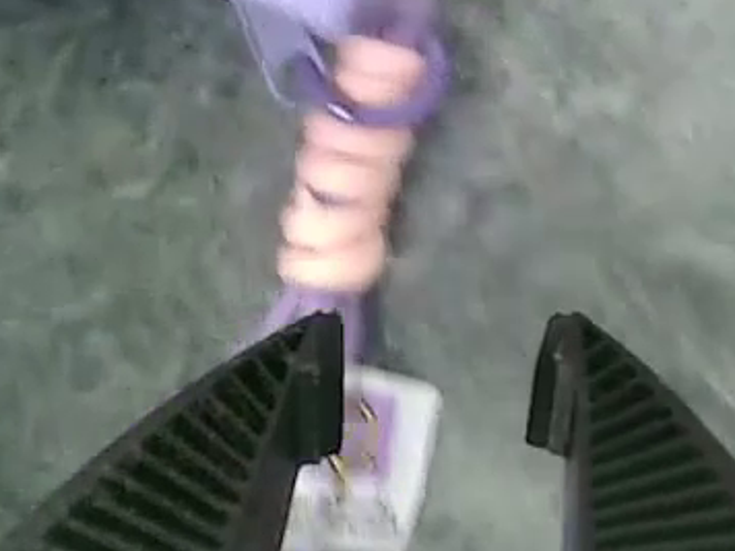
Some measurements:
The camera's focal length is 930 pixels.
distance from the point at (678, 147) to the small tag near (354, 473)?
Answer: It comes to 74 millimeters.
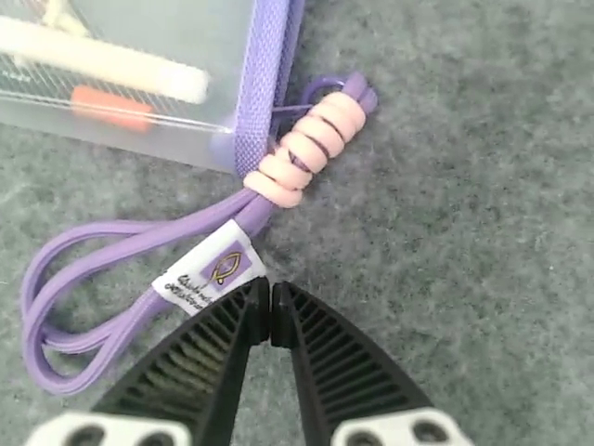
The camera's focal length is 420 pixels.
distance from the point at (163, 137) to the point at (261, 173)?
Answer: It comes to 42 millimeters.
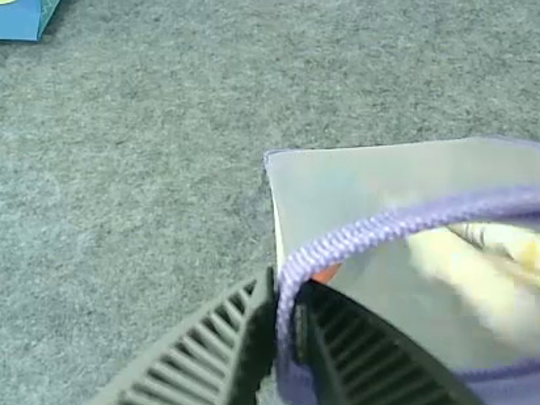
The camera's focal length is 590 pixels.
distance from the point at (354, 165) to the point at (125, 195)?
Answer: It comes to 128 millimeters.
